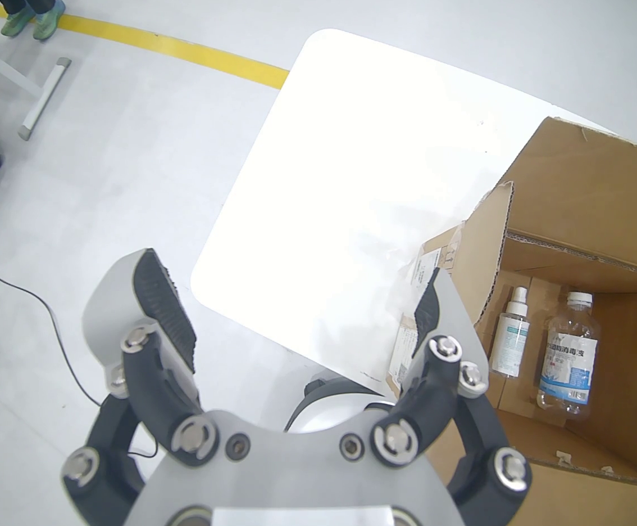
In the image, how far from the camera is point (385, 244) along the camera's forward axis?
18.45 inches

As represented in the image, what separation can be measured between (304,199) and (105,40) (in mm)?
1651

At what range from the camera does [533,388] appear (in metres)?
0.43

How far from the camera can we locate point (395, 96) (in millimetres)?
489

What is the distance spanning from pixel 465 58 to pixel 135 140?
1.51 meters

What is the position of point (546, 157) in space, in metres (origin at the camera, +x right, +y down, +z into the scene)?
(0.199, -0.092, 0.233)

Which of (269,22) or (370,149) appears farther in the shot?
(269,22)

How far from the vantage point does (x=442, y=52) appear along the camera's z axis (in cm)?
113.1

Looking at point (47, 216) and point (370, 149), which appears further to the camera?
point (47, 216)

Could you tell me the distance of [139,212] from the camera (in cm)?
110.2

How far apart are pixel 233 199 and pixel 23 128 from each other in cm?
156.0

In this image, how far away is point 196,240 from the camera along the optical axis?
3.563 ft

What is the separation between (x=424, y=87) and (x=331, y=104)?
0.572ft

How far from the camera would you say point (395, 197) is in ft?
1.56

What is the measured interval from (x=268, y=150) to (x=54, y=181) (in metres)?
1.34

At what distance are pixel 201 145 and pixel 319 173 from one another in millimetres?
893

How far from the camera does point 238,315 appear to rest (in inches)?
18.27

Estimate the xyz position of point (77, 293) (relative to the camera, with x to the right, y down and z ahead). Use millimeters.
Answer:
(-1062, 134, 1074)

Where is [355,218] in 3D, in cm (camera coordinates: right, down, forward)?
(6.4, -7.7, 47.4)

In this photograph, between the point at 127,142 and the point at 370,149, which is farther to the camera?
the point at 127,142

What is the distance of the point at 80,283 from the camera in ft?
3.54
